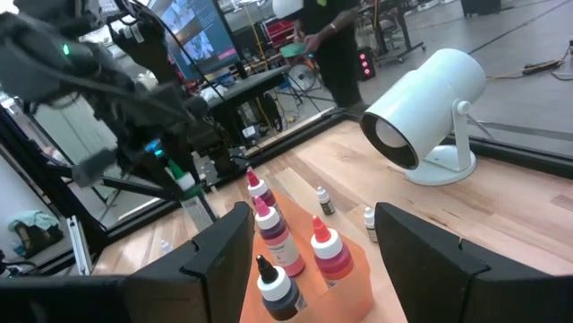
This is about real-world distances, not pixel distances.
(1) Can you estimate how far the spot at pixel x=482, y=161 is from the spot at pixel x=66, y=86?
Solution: Somewhere around 0.535 m.
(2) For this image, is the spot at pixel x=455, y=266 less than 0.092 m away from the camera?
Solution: Yes
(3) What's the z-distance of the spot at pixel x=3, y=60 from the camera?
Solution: I'd estimate 0.253 m.
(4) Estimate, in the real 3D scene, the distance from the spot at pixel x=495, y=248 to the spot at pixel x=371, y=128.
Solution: They're about 0.221 m apart.
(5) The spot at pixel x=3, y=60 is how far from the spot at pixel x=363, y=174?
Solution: Somewhere around 0.497 m.
